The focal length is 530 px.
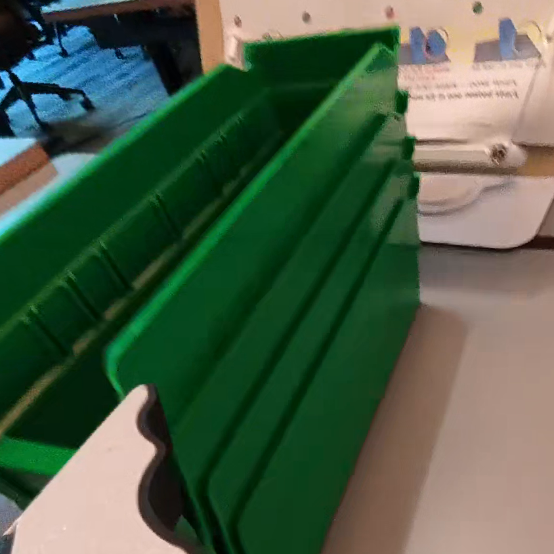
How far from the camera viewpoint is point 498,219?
49.3 cm

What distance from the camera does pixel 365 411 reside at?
0.324 m

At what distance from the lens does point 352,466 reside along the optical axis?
31.4cm

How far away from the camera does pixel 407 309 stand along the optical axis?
393mm

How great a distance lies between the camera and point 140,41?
2.296 metres

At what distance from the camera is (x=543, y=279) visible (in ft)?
1.345

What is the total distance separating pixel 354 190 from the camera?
29.8 centimetres

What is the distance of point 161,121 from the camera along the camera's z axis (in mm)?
324

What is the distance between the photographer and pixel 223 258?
7.85 inches
